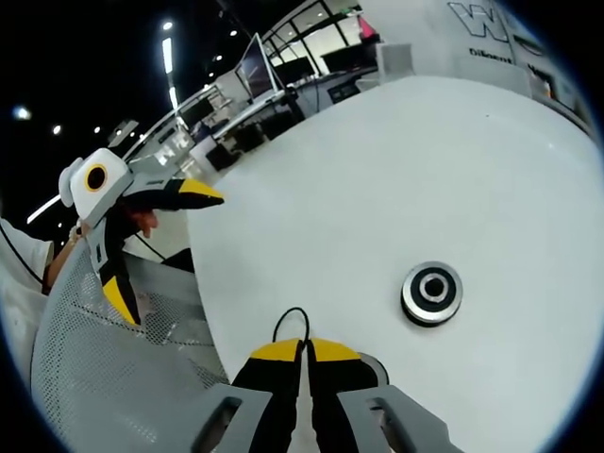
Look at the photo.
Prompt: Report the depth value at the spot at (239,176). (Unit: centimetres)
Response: 42 centimetres

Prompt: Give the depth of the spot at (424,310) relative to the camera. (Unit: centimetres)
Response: 10 centimetres

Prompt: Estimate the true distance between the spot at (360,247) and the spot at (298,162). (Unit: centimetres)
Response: 23 centimetres

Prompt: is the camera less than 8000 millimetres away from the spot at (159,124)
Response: yes

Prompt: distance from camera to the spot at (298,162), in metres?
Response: 0.33 metres

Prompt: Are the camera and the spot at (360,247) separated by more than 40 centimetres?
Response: no

